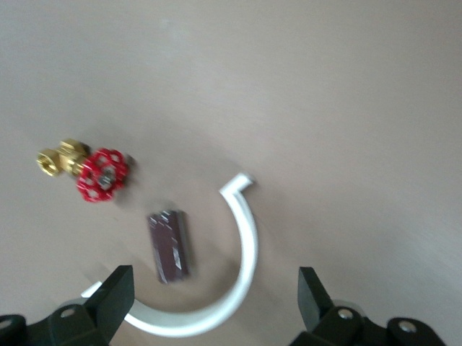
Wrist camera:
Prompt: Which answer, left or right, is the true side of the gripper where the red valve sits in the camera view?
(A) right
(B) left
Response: B

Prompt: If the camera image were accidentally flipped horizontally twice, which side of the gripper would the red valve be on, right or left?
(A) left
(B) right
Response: A

